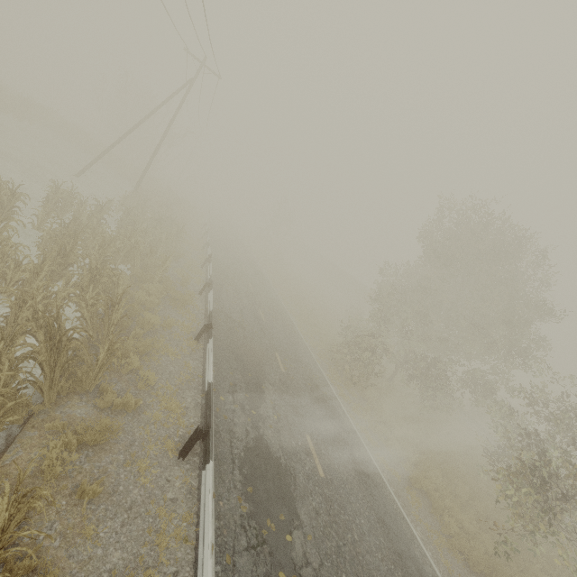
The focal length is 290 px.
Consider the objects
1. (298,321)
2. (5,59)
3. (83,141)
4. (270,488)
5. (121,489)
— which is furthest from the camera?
(5,59)

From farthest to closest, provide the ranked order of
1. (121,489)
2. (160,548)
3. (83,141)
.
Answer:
(83,141), (121,489), (160,548)

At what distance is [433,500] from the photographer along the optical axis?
11.3 m

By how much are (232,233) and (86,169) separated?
24.4 meters

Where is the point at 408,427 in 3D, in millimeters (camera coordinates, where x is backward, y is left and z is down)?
(-16984, -7086, 8200)

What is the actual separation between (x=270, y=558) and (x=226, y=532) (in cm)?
99

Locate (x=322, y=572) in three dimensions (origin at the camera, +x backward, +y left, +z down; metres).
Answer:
(-5.96, -0.70, 5.88)

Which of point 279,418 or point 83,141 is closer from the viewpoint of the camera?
point 279,418

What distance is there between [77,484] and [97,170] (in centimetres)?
3126

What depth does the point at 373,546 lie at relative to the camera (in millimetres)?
7418

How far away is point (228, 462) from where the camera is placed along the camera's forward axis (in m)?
7.03

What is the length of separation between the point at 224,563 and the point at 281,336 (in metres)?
12.2

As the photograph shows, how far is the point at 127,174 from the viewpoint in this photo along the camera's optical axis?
1320 inches

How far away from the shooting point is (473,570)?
9367 millimetres

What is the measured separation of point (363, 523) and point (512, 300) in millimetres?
16947

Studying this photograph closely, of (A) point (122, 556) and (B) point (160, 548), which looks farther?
(B) point (160, 548)

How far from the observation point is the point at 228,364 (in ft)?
35.8

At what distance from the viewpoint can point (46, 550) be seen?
160 inches

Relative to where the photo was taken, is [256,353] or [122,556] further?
[256,353]

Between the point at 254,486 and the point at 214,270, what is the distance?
52.1ft

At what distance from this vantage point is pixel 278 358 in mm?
14031

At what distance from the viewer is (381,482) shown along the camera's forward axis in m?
10.4
